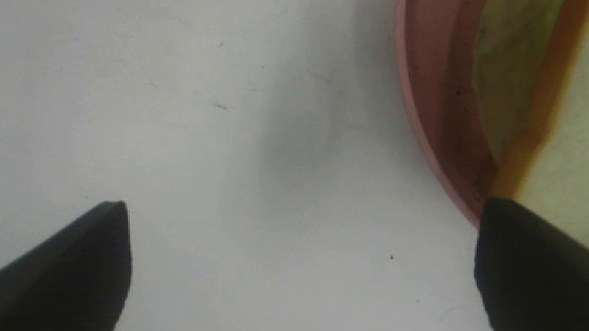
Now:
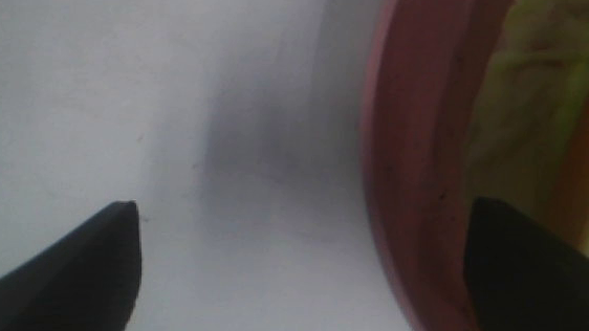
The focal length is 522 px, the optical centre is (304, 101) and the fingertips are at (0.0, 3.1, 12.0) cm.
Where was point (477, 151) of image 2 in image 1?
[487, 46]
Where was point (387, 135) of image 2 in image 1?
[415, 40]
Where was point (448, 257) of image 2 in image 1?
[465, 138]
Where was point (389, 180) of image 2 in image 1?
[418, 76]
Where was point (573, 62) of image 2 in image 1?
out of view
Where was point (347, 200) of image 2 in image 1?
[384, 97]
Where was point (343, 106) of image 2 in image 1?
[380, 22]
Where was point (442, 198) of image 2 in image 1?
[458, 94]
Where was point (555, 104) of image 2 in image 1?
[544, 8]
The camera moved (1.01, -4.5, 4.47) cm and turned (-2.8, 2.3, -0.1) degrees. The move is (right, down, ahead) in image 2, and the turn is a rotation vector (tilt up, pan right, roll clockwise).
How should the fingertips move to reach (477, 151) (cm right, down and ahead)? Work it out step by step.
In image 1: (487, 46)
Lens distortion: small
Corrected for the turn = (487, 46) rotated by (2.8, -2.3, 0.1) degrees = (465, 21)
Shift in y = 21 - 151 = -130 px
Pixels from centre = 21 - 101 = -80 px
Depth = (focal length * move down - pixels from centre * move ahead) / shift = (522 * (-4.5) - (-80) * 4.47) / (-130) = (-2349 - (-357.6)) / (-130) = -1991.4 / (-130) = 15.3 cm
Right of the camera = (x - centre x) * depth / focal length = (477 - 304) * 15.3 / 522 = 5.1 cm
Down from the camera = (y - centre y) * depth / focal length = (151 - 101) * 15.3 / 522 = 1.5 cm
Offset = (right, down, depth) - fingertips = (5.1, 1.5, 15.3) - (0.0, 3.1, 12.0) = (5.1, -1.6, 3.3) cm
Is that point where the fingertips would close? no
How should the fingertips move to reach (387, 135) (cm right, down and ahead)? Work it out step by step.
In image 1: (415, 40)
Lens distortion: small
Corrected for the turn = (415, 40) rotated by (2.8, -2.3, 0.1) degrees = (394, 15)
Shift in y = 15 - 135 = -120 px
Pixels from centre = 15 - 101 = -86 px
Depth = (focal length * move down - pixels from centre * move ahead) / shift = (522 * (-4.5) - (-86) * 4.47) / (-120) = (-2349 - (-384.42)) / (-120) = -1964.58 / (-120) = 16.4 cm
Right of the camera = (x - centre x) * depth / focal length = (387 - 304) * 16.4 / 522 = 2.6 cm
Down from the camera = (y - centre y) * depth / focal length = (135 - 101) * 16.4 / 522 = 1.1 cm
Offset = (right, down, depth) - fingertips = (2.6, 1.1, 16.4) - (0.0, 3.1, 12.0) = (2.6, -2.0, 4.4) cm
Is that point where the fingertips would close? no
